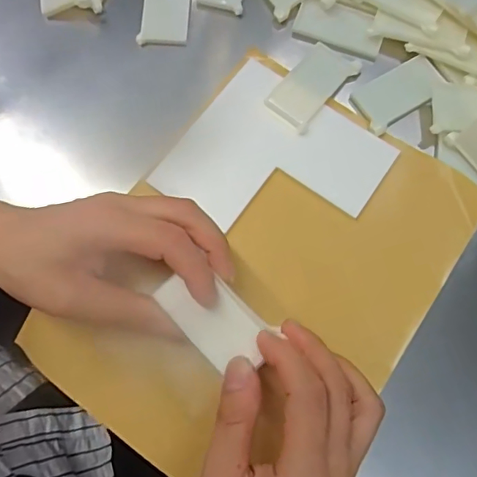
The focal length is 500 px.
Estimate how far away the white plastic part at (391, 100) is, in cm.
37.8
